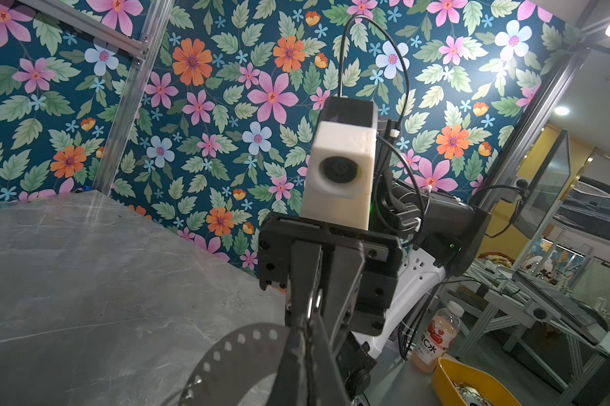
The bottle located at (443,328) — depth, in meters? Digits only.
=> 0.674
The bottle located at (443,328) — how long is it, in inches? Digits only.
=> 7.9
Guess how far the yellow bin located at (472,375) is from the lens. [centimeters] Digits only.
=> 70.5
